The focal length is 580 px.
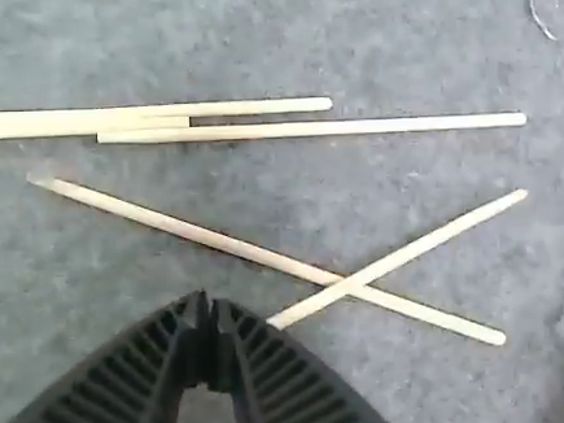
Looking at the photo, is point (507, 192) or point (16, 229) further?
point (507, 192)

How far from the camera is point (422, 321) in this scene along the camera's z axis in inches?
9.19

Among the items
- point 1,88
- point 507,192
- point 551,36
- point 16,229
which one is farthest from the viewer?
point 551,36

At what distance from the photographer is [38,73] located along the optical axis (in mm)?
246

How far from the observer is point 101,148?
0.237 metres

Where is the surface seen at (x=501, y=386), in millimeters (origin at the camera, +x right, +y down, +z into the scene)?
(84, 67, 229)

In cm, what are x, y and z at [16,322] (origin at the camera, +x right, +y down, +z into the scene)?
(-9.4, 3.9, 20.4)

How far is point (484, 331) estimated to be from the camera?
0.766 ft

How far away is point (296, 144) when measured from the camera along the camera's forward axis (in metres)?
0.256

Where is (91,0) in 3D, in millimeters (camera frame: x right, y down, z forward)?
(-88, -97, 266)

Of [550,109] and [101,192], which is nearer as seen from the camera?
[101,192]

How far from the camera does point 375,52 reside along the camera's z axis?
0.285 metres

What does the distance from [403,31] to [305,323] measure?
0.520 feet

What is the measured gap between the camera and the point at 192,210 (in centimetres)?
23.4

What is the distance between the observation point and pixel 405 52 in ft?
0.948

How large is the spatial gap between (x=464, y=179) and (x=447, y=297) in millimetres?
57

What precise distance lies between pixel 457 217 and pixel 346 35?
103 mm

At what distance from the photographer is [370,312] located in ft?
0.758

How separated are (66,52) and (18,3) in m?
0.035

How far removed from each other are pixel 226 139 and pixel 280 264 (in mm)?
60

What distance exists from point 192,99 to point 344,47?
0.264 feet

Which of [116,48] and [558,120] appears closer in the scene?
[116,48]

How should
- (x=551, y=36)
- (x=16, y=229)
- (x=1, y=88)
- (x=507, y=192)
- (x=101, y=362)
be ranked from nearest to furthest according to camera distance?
1. (x=101, y=362)
2. (x=16, y=229)
3. (x=1, y=88)
4. (x=507, y=192)
5. (x=551, y=36)
